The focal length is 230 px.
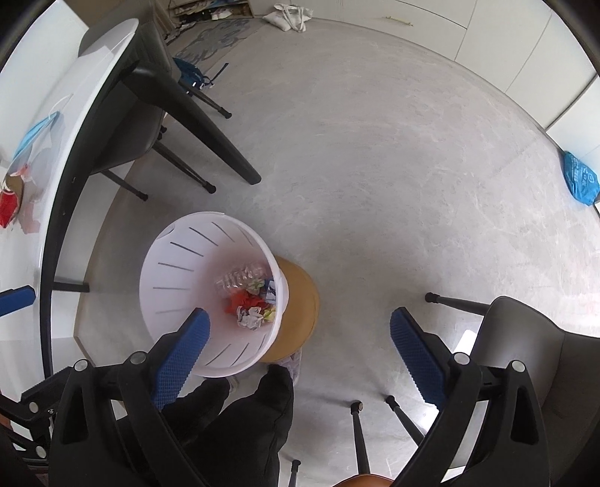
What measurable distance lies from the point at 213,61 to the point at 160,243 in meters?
1.487

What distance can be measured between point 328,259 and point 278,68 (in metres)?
1.063

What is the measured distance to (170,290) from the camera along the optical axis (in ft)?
1.224

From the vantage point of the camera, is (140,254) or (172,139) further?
(172,139)

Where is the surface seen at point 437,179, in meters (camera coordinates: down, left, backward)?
(-0.260, -0.555, -0.792)

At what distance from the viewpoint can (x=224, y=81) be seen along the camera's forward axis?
1046 mm

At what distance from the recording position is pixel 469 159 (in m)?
0.786

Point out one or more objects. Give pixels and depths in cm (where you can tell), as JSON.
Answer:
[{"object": "blue bag", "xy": [579, 184]}, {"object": "bin", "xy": [168, 270], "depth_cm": 36.8}, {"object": "white bag", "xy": [290, 14]}, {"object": "grey chair", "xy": [525, 355]}]

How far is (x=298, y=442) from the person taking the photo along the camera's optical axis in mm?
691

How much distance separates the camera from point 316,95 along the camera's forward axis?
934 mm

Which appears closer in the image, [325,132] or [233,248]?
[233,248]

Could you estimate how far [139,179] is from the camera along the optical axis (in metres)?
0.983

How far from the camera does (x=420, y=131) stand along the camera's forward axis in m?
0.837

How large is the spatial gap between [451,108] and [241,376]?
5.085 feet

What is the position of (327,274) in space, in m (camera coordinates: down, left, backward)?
(0.105, -0.094, -0.790)

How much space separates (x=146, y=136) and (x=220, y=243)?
17.33 inches

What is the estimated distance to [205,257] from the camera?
17.43 inches
